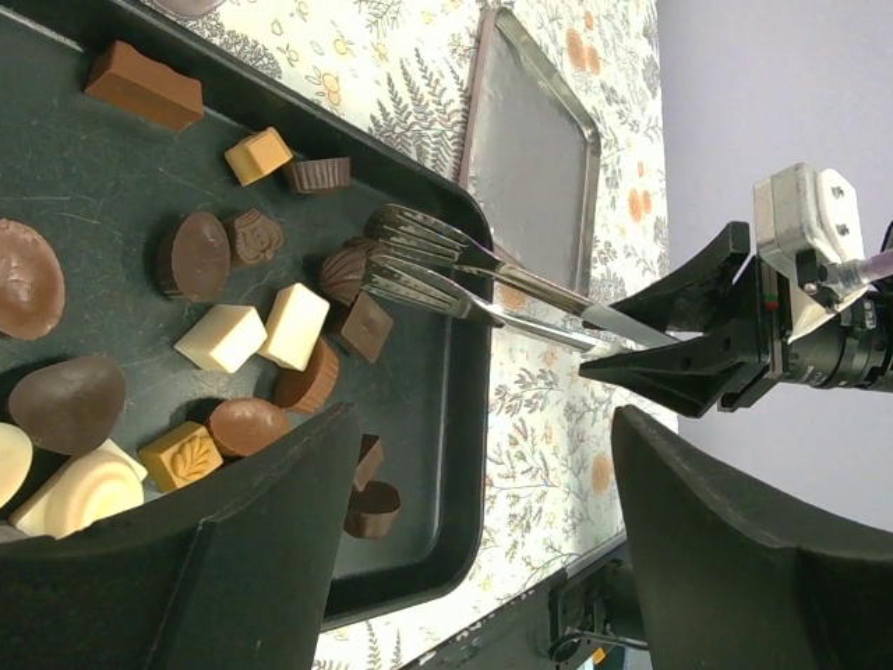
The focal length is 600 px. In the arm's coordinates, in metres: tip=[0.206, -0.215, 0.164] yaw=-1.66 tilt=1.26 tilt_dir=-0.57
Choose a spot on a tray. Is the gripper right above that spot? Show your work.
Tray: at (42, 159)
Where the gripper would land: (166, 418)
Gap right in the picture ≈ -0.051 m
Gap up in the picture ≈ 0.090 m
Picture right, in the arm's axes = (cos(yaw), sin(yaw)) = (cos(-1.66), sin(-1.66)) = (-0.089, -0.996)
Picture up, in the arm's axes = (-sin(yaw), cos(yaw)) = (0.996, -0.089)
Move = gap right · picture right + gap up · picture up = -0.051 · (-0.089, -0.996) + 0.090 · (0.996, -0.089) = (0.094, 0.043) m
New position = tip + move = (0.206, -0.215) + (0.094, 0.043) = (0.300, -0.172) m
Length of the move = √(0.094² + 0.043²) = 0.103 m
Lined up (within 0.02 m)? 0.103 ≥ 0.02, so no
